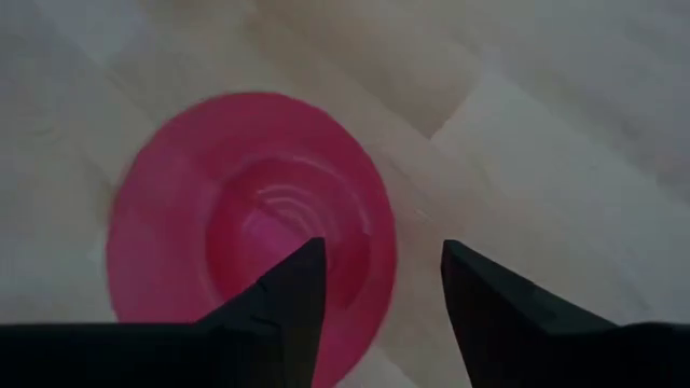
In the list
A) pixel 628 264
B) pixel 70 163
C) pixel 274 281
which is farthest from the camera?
pixel 70 163

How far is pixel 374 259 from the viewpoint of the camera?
0.562 feet

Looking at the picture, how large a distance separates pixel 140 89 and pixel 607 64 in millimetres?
254

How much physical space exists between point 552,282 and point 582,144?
0.212 ft

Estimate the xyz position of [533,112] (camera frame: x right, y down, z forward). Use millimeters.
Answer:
(88, -39, 164)

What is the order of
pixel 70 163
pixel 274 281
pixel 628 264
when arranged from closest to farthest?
pixel 274 281
pixel 628 264
pixel 70 163

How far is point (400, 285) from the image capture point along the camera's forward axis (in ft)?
0.567

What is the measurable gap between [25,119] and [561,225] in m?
0.333

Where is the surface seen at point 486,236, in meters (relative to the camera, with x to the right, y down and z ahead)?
(0.066, 0.019, 0.165)

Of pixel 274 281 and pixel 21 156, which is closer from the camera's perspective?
pixel 274 281

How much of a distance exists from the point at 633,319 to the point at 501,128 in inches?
3.96

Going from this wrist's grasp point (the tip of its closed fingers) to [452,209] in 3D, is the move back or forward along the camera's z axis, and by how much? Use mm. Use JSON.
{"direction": "forward", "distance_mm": 60}

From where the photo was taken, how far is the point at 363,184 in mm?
175

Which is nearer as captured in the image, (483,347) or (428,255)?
(483,347)

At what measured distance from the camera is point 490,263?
0.286 ft

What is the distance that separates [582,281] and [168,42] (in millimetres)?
259

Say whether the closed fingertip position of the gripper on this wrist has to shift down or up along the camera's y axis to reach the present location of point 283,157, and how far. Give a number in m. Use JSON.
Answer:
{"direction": "up", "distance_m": 0.038}

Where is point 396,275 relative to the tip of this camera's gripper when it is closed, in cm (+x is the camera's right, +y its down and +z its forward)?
(1.3, 2.0, 6.1)

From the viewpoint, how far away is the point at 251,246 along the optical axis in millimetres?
184

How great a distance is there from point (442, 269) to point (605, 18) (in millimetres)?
149

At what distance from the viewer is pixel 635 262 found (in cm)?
15.1

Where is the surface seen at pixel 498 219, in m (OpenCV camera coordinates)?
(0.071, 0.011, 0.165)

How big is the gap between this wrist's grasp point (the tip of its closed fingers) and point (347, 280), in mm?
68

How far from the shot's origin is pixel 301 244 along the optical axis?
178mm

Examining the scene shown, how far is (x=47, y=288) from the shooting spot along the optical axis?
220mm

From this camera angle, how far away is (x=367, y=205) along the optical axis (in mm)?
174
